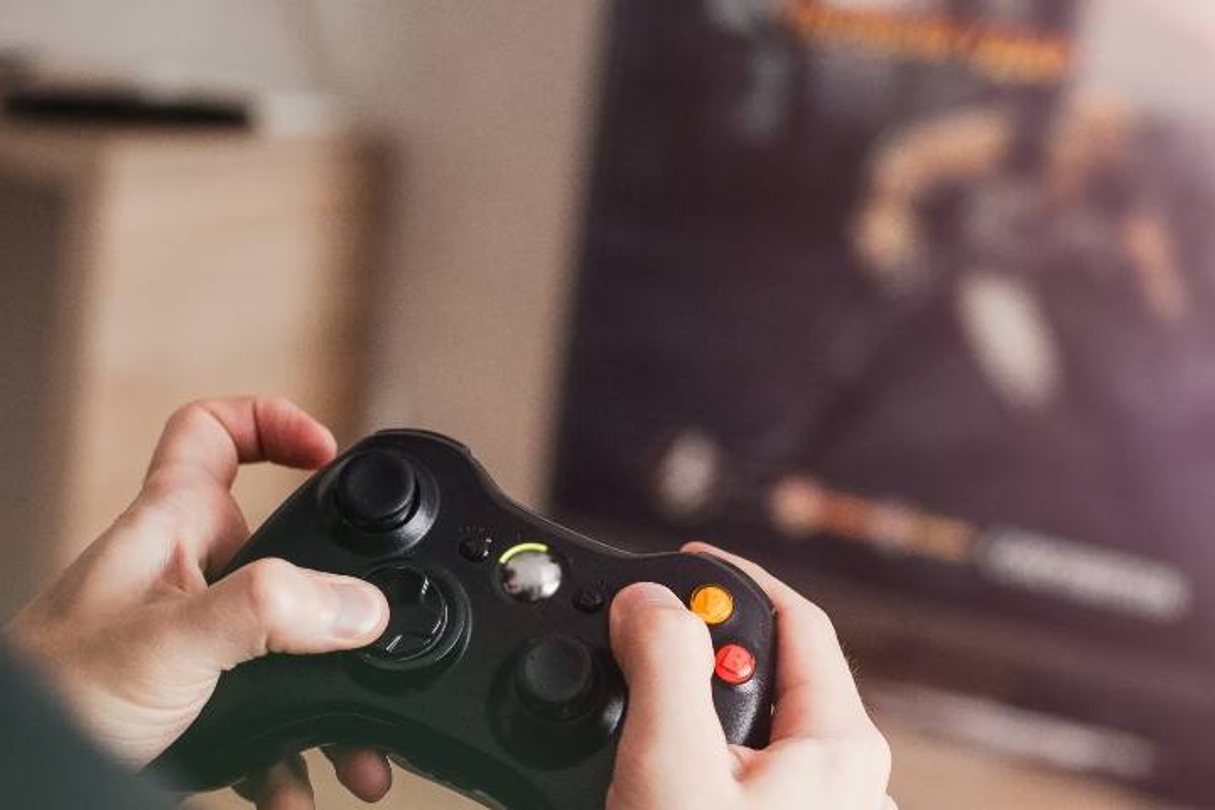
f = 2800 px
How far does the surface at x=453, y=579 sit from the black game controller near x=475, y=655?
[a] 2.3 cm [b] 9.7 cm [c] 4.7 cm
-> a
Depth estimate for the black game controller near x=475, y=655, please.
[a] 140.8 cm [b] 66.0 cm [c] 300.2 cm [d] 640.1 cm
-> b
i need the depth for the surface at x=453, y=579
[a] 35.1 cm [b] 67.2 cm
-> b
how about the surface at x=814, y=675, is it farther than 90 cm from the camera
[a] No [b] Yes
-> a
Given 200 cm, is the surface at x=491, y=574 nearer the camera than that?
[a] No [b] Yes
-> b
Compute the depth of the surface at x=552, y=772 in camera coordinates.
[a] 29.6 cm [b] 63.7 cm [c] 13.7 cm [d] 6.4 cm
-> b
